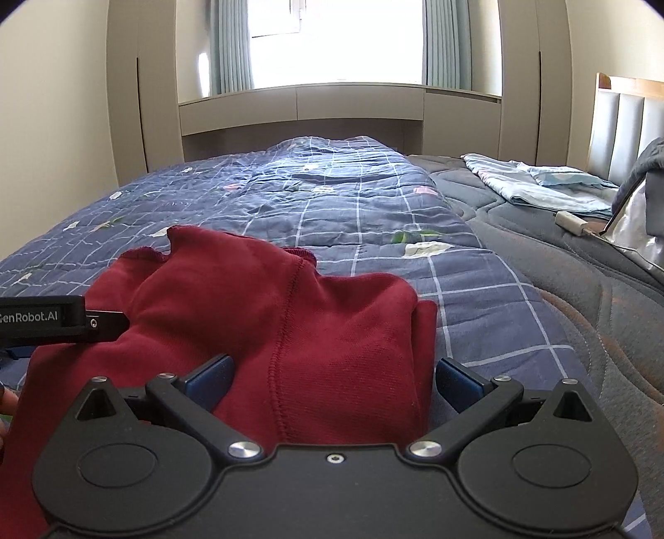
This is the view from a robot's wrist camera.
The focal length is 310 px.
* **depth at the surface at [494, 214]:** 503 mm
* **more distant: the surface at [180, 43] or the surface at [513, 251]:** the surface at [180, 43]
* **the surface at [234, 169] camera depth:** 819 mm
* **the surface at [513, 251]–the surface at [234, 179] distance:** 625 mm
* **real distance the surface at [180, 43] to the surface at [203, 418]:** 2058 mm
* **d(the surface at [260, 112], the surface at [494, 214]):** 1417 mm
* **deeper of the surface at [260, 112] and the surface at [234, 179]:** the surface at [260, 112]
